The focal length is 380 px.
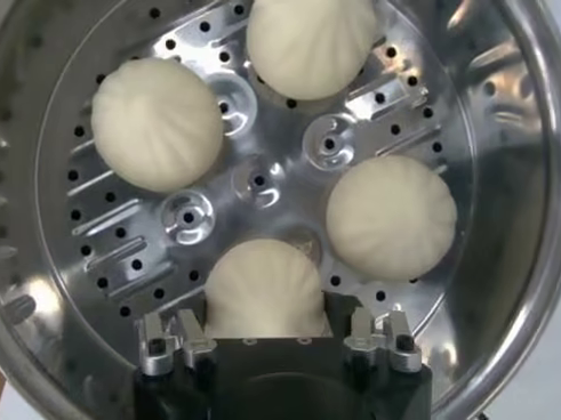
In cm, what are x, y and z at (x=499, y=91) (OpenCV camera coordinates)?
(11.8, -6.4, 21.3)

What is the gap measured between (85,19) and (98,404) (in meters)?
0.215

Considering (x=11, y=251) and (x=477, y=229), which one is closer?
(x=11, y=251)

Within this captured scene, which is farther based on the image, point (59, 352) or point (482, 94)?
point (482, 94)

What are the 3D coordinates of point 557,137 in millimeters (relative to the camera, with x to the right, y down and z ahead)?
(127, -33, 184)

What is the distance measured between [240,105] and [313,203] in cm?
7.7

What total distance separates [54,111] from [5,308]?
121 millimetres

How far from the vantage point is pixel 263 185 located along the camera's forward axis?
0.238 m

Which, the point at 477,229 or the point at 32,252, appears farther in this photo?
the point at 477,229

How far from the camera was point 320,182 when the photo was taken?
241 millimetres

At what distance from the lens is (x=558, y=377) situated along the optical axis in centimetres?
41.8

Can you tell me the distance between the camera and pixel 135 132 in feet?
0.612

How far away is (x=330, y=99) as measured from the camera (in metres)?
0.240

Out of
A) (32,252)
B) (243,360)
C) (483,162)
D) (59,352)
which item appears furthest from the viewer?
(483,162)

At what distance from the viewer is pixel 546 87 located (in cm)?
18.6

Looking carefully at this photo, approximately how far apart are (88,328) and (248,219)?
0.118m

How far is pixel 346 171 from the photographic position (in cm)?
23.9

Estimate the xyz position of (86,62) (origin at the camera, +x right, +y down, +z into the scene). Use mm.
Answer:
(-121, -92, 226)

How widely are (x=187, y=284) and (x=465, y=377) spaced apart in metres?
0.159

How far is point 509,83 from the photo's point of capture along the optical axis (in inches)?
8.11

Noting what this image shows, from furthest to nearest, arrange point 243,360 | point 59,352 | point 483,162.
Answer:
point 483,162 → point 59,352 → point 243,360

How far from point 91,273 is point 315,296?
0.458 feet

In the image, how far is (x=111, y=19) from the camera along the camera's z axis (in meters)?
0.227
